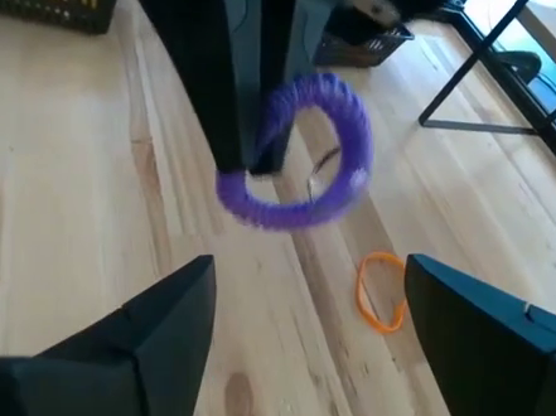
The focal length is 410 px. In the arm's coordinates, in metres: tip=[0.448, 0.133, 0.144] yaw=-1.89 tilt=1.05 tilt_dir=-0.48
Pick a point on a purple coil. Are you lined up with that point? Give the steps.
Purple coil: pixel (318, 91)
Where the gripper would land if it went straight down: (223, 397)
Error right in the picture ≈ -0.007 m (measured in the arm's xy plane; from this camera angle, the point appears right of the landing spot)
Error up in the picture ≈ 0.042 m
Picture right, in the arm's axes = (cos(yaw), sin(yaw)) = (cos(-1.89), sin(-1.89)) = (-0.314, -0.949)
Picture up, in the arm's axes = (-sin(yaw), cos(yaw)) = (0.949, -0.314)
Move = error right * picture right + error up * picture up = -0.007 * (-0.314, -0.949) + 0.042 * (0.949, -0.314) = (0.042, -0.007) m
New position = tip + move = (0.448, 0.133) + (0.042, -0.007) = (0.490, 0.126) m
Distance to move = sqrt(0.042^2 + (-0.007)^2) = 0.043 m
Lined up (within 0.02 m)? 0.043 >= 0.02, so no
